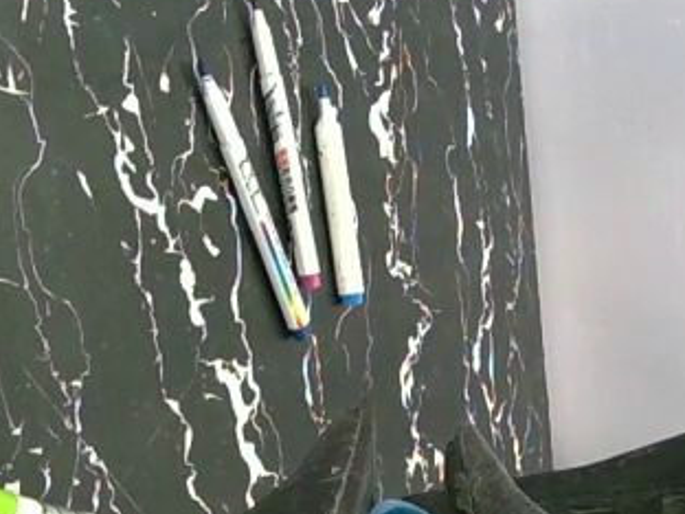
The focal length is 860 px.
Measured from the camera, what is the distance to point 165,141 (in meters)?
0.349

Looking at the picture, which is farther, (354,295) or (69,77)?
(354,295)

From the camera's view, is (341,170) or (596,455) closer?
(341,170)

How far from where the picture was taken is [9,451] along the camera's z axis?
28.3cm

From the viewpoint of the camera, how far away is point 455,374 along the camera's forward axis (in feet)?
1.880

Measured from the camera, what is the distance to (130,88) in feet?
1.097

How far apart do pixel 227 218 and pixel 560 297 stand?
444 mm

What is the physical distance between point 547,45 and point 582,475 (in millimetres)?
604

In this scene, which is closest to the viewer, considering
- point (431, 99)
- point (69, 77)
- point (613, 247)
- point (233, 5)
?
point (69, 77)

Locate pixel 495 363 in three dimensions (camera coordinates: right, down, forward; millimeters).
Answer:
(115, 80, 637)

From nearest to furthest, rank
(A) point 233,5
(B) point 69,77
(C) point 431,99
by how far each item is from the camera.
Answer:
(B) point 69,77 → (A) point 233,5 → (C) point 431,99

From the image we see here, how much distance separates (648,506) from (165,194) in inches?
9.49

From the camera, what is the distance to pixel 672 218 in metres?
0.692

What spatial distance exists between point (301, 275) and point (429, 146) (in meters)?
0.171

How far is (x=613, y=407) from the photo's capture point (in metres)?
0.745

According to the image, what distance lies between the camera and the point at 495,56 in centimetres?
64.6

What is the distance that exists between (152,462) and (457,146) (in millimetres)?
328

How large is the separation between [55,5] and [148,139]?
0.057m

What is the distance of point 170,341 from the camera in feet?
1.138

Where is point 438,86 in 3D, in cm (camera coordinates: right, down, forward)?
(6.2, -10.9, 56.1)

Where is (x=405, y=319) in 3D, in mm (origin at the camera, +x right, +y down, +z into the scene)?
(38, 38, 514)

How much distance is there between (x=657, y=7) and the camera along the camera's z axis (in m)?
0.669

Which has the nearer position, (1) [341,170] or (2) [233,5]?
(2) [233,5]
